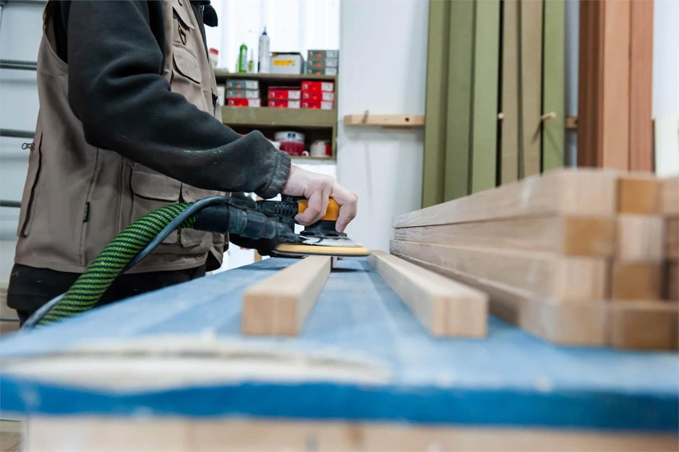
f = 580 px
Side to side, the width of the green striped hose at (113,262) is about 5.0 cm.
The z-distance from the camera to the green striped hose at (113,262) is 105.4 cm.
